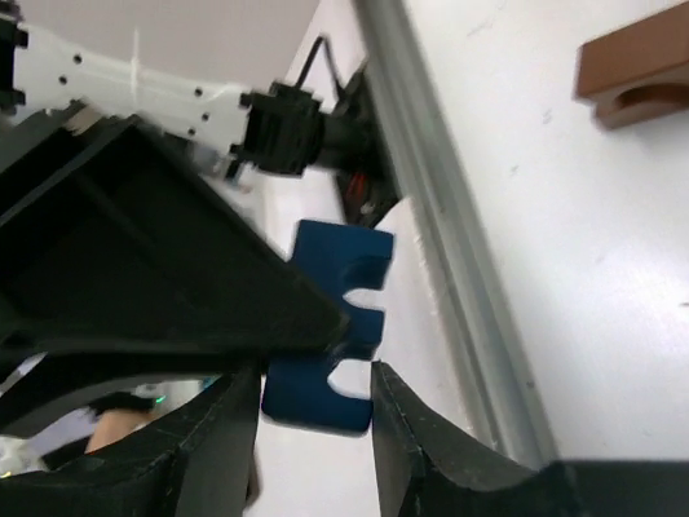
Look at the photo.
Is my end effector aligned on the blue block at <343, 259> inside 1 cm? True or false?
False.
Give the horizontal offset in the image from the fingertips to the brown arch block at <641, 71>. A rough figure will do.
15 cm right.
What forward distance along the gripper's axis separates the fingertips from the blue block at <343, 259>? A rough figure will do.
2 cm.
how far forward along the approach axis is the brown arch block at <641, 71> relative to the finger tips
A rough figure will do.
16 cm.
